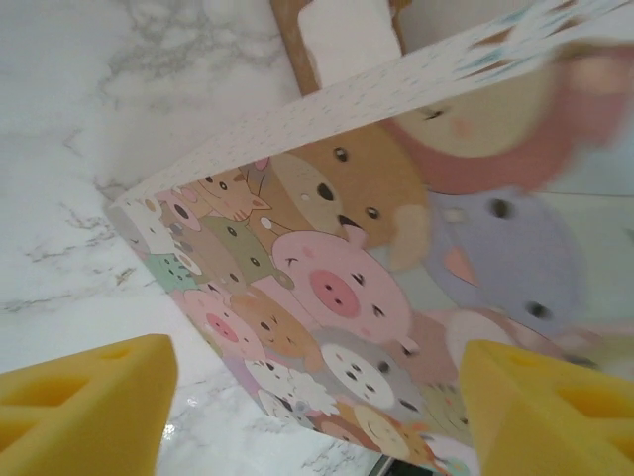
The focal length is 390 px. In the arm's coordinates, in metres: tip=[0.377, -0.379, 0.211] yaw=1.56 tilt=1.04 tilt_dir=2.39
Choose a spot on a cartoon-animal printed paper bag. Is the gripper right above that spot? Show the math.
Cartoon-animal printed paper bag: at (434, 203)
Spot straight below the gripper: (65, 322)
Error right in the image ≈ 0.024 m
Error up in the image ≈ 0.040 m
Image right, in the arm's axes = (cos(yaw), sin(yaw)) = (cos(1.56), sin(1.56)) = (0.011, 1.000)
Image up, in the arm's axes = (-sin(yaw), cos(yaw)) = (-1.000, 0.011)
Move = error right × image right + error up × image up = 0.024 × (0.011, 1.000) + 0.040 × (-1.000, 0.011) = (-0.040, 0.024) m
New position = tip + move = (0.377, -0.379) + (-0.040, 0.024) = (0.337, -0.355) m
Length of the move = √((-0.040)² + 0.024²) = 0.047 m
Lined up (within 0.02 m)? 0.047 ≥ 0.02, so no
